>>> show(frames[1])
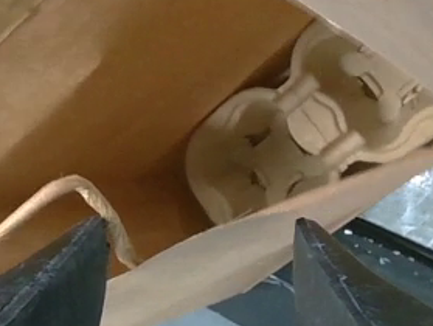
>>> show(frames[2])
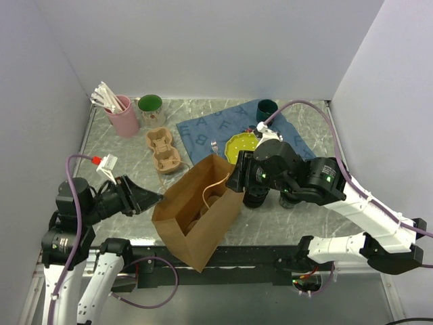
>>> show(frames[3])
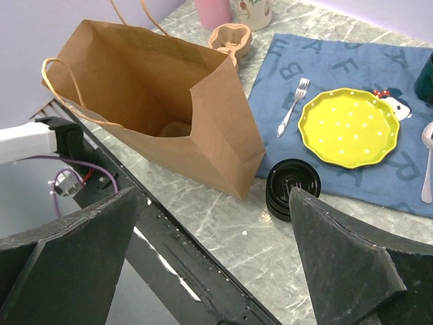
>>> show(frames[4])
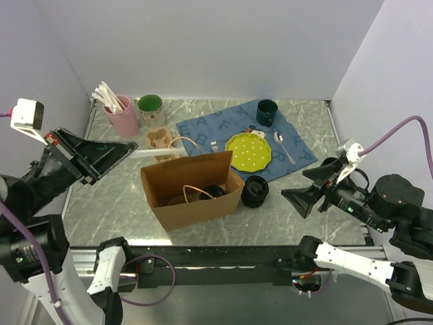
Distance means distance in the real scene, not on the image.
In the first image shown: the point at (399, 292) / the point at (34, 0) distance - 19.5 cm
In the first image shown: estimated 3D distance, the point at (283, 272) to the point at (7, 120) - 26.5 cm
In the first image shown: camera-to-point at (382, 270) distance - 44.2 cm
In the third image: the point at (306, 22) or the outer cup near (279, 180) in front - the outer cup near (279, 180)
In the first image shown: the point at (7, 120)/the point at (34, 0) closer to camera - the point at (34, 0)
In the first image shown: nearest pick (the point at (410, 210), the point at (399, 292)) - the point at (399, 292)
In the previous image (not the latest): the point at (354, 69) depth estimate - 63.4 cm
